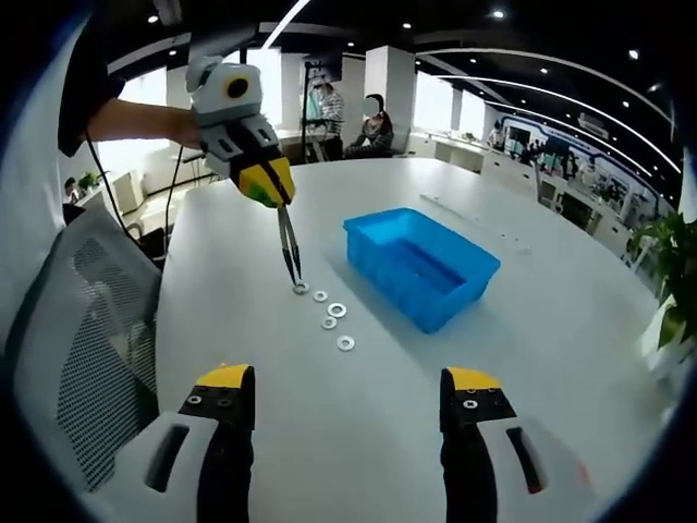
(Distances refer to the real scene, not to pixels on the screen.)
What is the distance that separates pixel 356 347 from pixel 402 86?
467.2 cm

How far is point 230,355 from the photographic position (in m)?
0.180

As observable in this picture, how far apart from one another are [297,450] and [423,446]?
0.295ft

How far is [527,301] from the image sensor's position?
24.7 cm

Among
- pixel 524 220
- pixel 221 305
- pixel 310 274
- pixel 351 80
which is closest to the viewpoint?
pixel 221 305

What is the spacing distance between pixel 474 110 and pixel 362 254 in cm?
663.9

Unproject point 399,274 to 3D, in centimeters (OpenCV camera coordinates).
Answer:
(4.8, 0.7, 22.2)

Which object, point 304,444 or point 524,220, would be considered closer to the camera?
point 304,444

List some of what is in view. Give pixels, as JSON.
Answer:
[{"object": "mesh chair", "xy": [87, 360]}]

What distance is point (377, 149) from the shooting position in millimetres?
2099

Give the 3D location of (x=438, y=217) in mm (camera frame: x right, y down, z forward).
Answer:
(183, -102, 444)

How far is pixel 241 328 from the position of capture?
20.7 cm

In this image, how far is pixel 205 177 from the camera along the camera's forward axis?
3.168 metres

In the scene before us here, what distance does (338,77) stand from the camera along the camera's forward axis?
137.0cm

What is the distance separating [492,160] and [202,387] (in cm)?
283.0

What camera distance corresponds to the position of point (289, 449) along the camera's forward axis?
0.120 metres

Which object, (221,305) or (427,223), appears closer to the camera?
(221,305)

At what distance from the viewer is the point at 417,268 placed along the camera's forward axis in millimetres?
295
